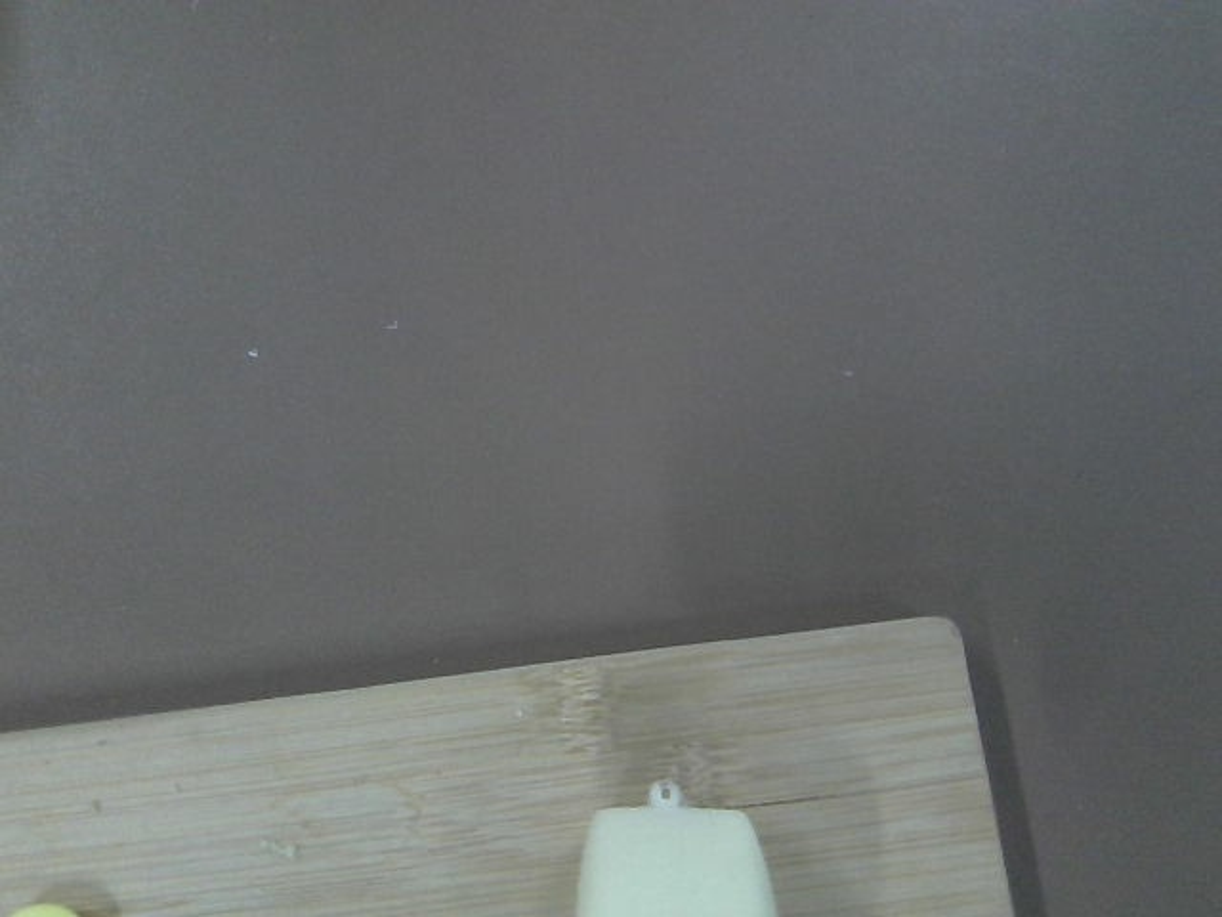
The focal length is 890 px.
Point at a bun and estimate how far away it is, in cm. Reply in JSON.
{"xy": [674, 872], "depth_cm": 15.3}
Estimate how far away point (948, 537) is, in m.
0.214
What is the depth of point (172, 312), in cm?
22.8
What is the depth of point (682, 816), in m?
0.164
